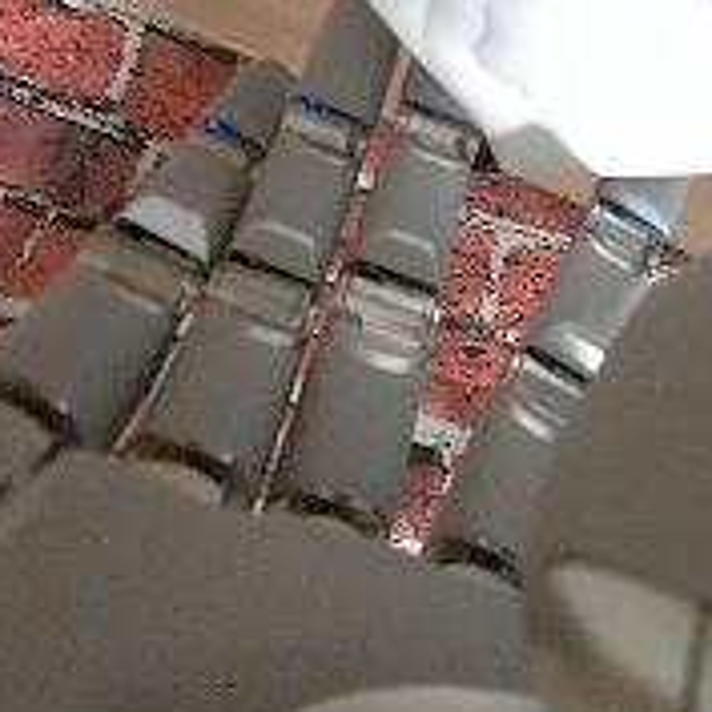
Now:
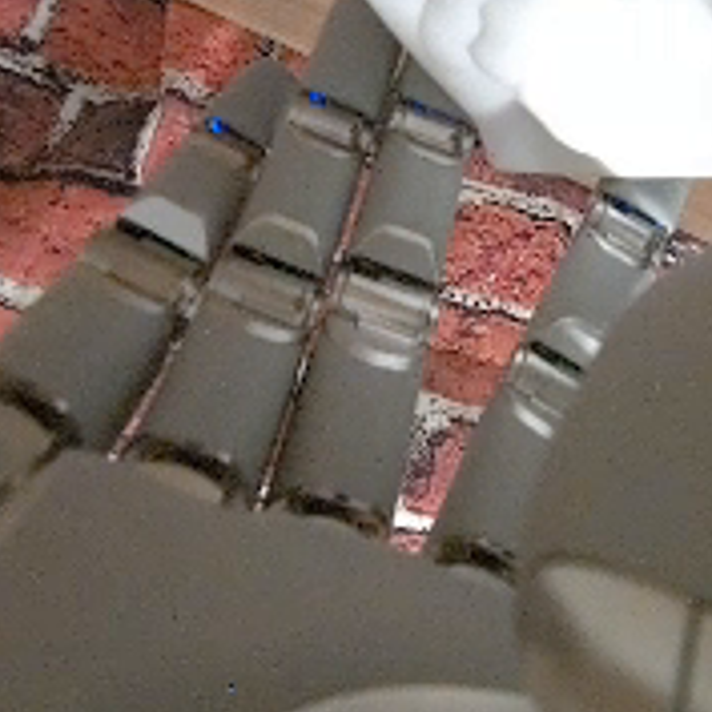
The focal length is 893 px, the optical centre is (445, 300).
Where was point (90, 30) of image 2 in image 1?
[166, 90]
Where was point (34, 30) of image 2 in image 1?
[114, 91]
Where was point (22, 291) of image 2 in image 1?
hidden
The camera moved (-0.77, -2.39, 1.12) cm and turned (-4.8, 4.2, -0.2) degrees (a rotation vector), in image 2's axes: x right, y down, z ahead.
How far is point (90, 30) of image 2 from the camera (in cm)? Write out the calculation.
Same point in image 1: (166, 90)
Lens distortion: small, but non-square pixels can throw off triangulation
Estimated depth ≈ 55.6 cm
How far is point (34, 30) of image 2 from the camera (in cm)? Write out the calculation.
Same point in image 1: (114, 91)
Lens distortion: small, but non-square pixels can throw off triangulation
Estimated depth ≈ 54.6 cm
